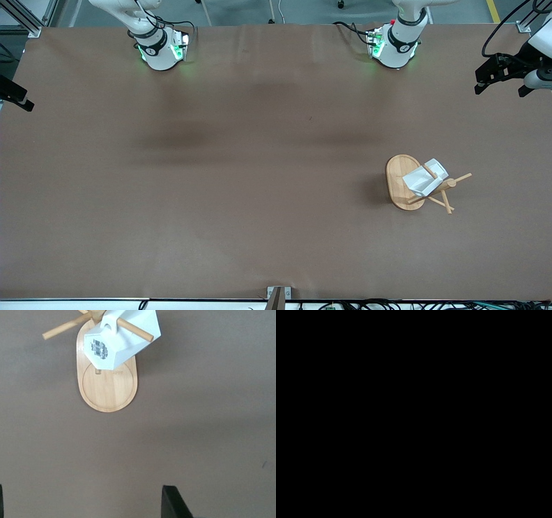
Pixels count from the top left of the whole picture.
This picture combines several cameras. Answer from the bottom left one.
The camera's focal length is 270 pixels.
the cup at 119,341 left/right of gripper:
right
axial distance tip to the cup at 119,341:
22 cm
